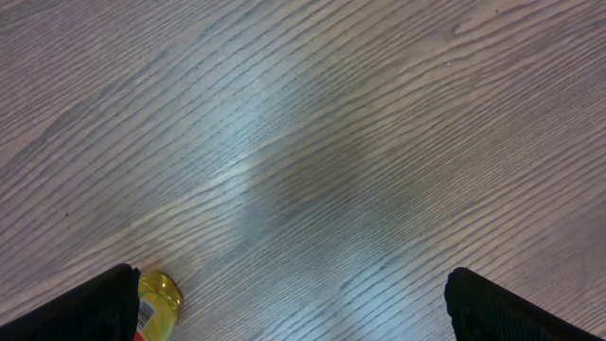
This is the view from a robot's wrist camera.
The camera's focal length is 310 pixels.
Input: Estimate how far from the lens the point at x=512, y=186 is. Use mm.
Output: about 315 millimeters
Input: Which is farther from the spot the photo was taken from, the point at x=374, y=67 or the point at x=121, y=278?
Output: the point at x=374, y=67
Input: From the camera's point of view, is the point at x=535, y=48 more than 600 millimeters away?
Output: nope
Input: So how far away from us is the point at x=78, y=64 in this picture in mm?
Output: about 275 millimeters
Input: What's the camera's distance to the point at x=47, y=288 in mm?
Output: about 299 millimeters
